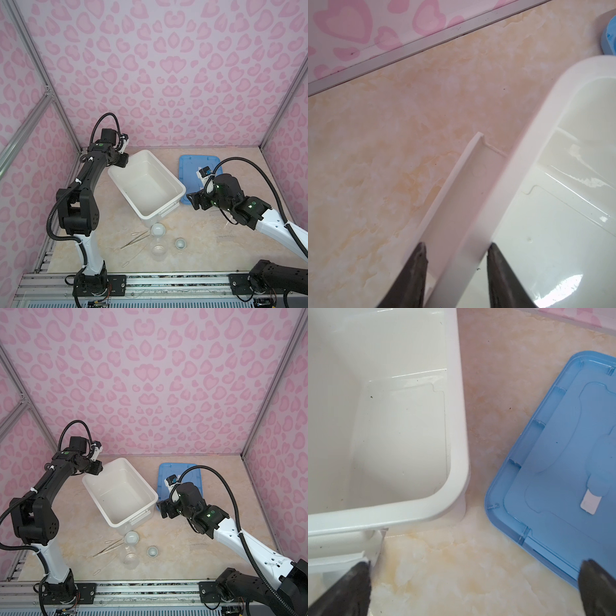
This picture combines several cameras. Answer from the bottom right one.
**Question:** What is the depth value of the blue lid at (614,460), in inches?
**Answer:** Approx. 12.0 inches

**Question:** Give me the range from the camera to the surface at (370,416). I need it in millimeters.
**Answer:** Approx. 405 millimeters

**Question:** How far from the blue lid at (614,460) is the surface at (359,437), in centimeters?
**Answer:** Approx. 40.4 centimeters

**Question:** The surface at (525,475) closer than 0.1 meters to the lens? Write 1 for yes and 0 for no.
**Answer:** 0

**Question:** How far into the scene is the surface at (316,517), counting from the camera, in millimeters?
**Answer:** Approx. 171 millimeters

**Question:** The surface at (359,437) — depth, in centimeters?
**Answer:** Approx. 39.1 centimeters

